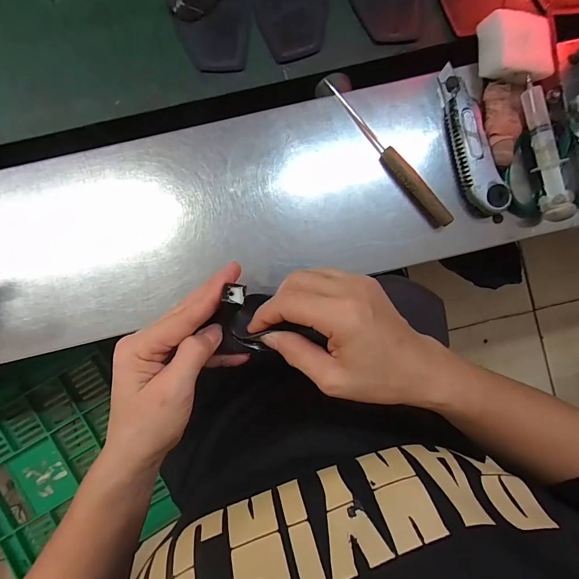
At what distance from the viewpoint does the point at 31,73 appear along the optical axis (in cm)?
38.9

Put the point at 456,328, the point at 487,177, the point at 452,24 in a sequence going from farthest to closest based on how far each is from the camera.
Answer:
the point at 456,328 → the point at 452,24 → the point at 487,177

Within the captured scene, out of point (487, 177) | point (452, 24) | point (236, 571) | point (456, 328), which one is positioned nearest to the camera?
point (236, 571)

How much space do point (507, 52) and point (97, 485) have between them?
51.7cm

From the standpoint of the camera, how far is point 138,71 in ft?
1.272

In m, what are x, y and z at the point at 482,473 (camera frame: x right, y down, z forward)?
(0.117, 0.112, 0.209)

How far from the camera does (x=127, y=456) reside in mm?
224

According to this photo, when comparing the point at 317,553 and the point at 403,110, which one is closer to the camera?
the point at 317,553

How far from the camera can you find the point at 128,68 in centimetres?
38.8

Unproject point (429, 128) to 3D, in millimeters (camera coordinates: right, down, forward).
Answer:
(151, -174, 372)

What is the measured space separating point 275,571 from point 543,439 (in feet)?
0.664

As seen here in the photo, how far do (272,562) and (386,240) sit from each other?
0.967 feet

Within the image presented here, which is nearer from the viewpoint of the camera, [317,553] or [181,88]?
[317,553]

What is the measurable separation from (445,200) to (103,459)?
0.401m

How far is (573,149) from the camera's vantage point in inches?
14.69

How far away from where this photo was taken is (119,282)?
36.0cm

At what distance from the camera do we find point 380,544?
180 millimetres

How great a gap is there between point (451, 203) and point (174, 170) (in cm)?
30.3

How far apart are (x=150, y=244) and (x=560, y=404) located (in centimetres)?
39.7

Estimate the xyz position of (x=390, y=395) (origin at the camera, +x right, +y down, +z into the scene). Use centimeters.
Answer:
(6.4, 6.7, 21.7)

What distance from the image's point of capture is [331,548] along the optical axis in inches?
7.30

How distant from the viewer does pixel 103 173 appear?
0.364 metres

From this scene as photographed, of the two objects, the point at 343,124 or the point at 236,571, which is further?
the point at 343,124
